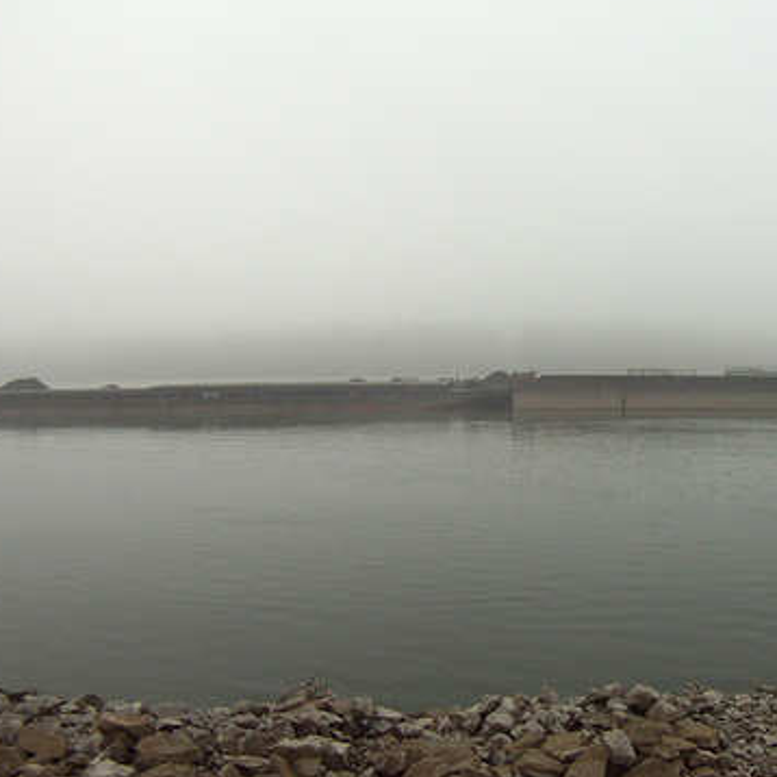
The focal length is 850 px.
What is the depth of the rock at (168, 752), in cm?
433.2
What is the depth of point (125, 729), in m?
4.680
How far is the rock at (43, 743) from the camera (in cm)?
444.9
